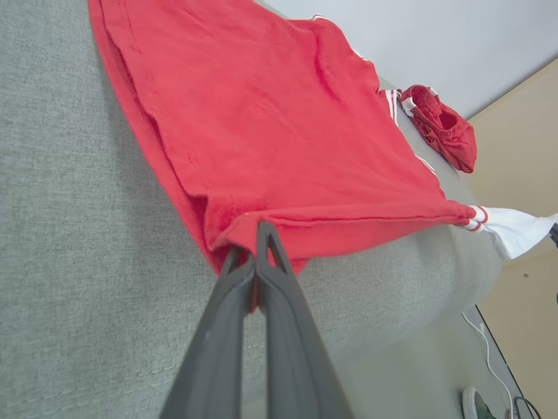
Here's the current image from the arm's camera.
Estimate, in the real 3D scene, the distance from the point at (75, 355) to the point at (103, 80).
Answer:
Around 14.5 cm, point to point.
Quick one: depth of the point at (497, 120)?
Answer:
The depth is 105.0 cm.
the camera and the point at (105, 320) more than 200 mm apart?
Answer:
no
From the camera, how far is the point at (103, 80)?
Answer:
Its depth is about 15.5 cm.
